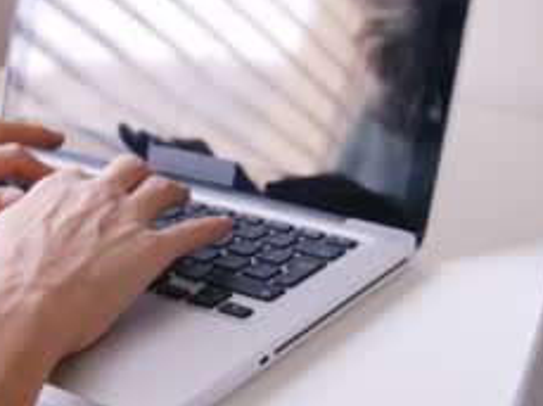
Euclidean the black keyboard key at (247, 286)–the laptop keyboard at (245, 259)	33 millimetres
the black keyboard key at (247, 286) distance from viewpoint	969 millimetres
